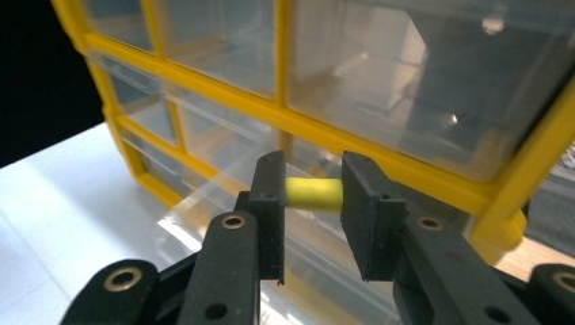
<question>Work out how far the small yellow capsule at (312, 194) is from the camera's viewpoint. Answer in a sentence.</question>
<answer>The small yellow capsule at (312, 194) is at a depth of 4.2 inches.</answer>
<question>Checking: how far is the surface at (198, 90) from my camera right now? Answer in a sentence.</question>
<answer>The camera depth at the surface at (198, 90) is 8.6 inches.</answer>
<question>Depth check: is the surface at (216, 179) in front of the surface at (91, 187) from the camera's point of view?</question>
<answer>Yes</answer>
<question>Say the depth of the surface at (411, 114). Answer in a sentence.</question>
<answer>The surface at (411, 114) lies at roughly 5.5 inches from the camera.</answer>
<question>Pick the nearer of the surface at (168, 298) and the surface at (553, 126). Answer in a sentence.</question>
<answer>When the surface at (168, 298) and the surface at (553, 126) are compared by distance to the camera, the closer is the surface at (168, 298).</answer>
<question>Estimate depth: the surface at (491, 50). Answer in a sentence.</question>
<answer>From where the picture was taken, the surface at (491, 50) is about 4.3 inches away.</answer>
